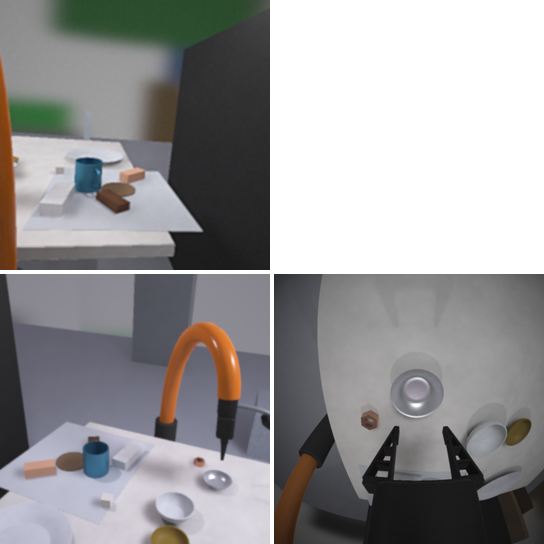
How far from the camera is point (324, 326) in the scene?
0.171 metres

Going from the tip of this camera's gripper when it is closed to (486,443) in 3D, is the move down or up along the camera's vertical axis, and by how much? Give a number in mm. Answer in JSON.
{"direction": "down", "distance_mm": 64}

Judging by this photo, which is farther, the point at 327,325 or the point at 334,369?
the point at 334,369

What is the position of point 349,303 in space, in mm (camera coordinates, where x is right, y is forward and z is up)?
(-94, 156, 165)

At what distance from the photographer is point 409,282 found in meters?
0.142

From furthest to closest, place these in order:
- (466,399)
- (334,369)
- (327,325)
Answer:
1. (466,399)
2. (334,369)
3. (327,325)

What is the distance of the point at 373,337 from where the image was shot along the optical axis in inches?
7.40

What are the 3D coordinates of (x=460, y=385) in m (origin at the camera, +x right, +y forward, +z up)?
(0.092, 0.230, 0.041)

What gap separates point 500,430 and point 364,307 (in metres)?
0.362

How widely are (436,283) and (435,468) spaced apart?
420 millimetres

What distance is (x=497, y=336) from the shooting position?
17.9 cm

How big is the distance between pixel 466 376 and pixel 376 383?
157 millimetres

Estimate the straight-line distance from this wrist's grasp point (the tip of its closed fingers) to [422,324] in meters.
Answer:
0.152

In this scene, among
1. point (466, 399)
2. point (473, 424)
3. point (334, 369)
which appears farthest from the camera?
point (473, 424)

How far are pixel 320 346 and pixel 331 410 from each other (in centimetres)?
13.4

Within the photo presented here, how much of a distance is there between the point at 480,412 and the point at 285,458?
2736mm

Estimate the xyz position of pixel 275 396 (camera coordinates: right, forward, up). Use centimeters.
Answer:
(-142.5, 96.5, 13.1)

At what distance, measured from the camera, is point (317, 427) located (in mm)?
398

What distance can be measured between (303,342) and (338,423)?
96.2cm

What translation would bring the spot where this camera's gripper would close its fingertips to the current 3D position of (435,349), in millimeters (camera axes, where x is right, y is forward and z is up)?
(28, 56, 114)

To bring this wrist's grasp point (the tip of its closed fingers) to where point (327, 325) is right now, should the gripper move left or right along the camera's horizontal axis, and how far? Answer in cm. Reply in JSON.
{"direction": "left", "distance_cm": 15.0}

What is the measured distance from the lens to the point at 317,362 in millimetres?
830

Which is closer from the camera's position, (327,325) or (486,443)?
(327,325)

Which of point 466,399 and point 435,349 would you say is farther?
point 466,399

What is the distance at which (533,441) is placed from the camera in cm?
32.2

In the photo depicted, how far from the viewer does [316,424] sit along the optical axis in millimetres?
1133

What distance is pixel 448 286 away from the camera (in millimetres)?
142
